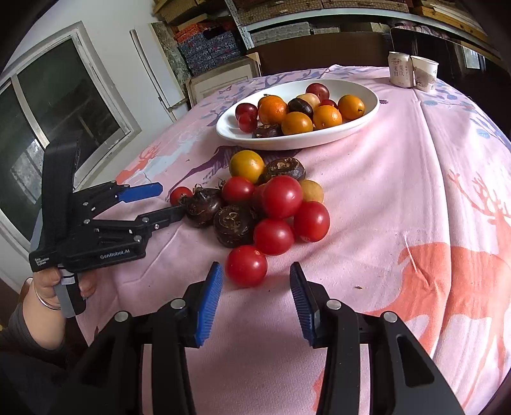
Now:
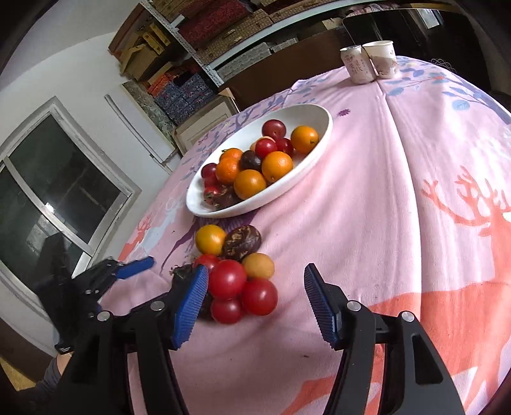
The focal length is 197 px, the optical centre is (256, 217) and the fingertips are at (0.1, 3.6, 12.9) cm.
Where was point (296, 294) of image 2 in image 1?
[344, 227]
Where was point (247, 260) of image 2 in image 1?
[302, 183]
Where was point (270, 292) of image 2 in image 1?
[325, 218]
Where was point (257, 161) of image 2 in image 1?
[308, 109]
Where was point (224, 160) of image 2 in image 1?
[271, 100]
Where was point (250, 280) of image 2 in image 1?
[305, 203]
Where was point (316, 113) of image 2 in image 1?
[362, 91]
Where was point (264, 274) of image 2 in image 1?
[318, 200]
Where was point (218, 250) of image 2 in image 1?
[256, 177]
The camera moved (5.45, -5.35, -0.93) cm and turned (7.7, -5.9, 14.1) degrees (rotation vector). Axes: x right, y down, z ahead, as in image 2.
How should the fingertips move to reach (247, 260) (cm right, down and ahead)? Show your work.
Match in image 1: (302, 183)
Lens distortion: small
Corrected for the turn = (302, 183) rotated by (-7.7, 5.9, -14.1) degrees = (316, 196)
Disparity in x = 316 - 247 = 69 px
Pixels from centre = 316 - 256 = 60 px
Depth = (focal length * move right - pixels from centre * move ahead) / disparity = (197 * 5.45 - 60 * (-0.93)) / 69 = (1073.65 - (-55.8)) / 69 = 1129.45 / 69 = 16.4 cm
Right of the camera = (x - centre x) * depth / focal length = (247 - 256) * 16.4 / 197 = -0.7 cm
Down from the camera = (y - centre y) * depth / focal length = (260 - 217) * 16.4 / 197 = 3.6 cm
Offset = (right, down, depth) - fingertips = (-0.7, 3.6, 16.4) - (0.1, 3.6, 12.9) = (-0.8, 0.0, 3.5) cm
Would the fingertips close on that exact spot? no
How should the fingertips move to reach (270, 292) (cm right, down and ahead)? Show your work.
Match in image 1: (325, 218)
Lens distortion: small
Corrected for the turn = (325, 218) rotated by (-7.7, 5.9, -14.1) degrees = (350, 225)
Disparity in x = 350 - 270 = 80 px
Pixels from centre = 350 - 256 = 94 px
Depth = (focal length * move right - pixels from centre * move ahead) / disparity = (197 * 5.45 - 94 * (-0.93)) / 80 = (1073.65 - (-87.42)) / 80 = 1161.07 / 80 = 14.5 cm
Right of the camera: about 1.0 cm
Down from the camera: about 5.8 cm
Offset = (right, down, depth) - fingertips = (1.0, 5.8, 14.5) - (0.1, 3.6, 12.9) = (0.9, 2.2, 1.6) cm
Would the fingertips close on that exact spot? no
